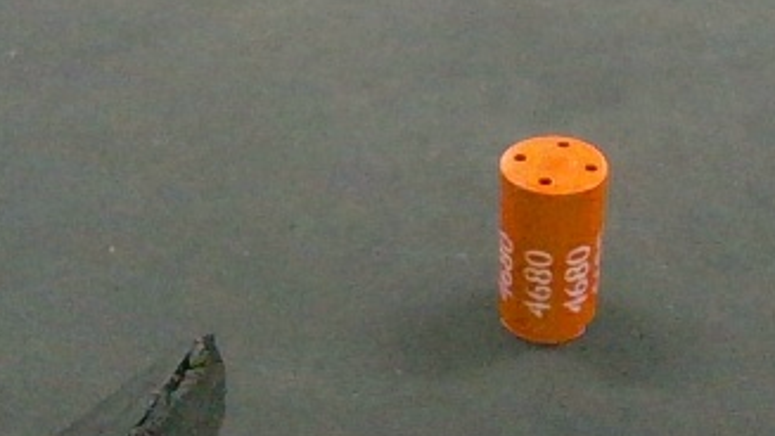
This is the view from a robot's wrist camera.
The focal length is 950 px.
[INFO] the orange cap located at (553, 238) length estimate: 8.9cm
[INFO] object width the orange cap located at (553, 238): 4.3cm
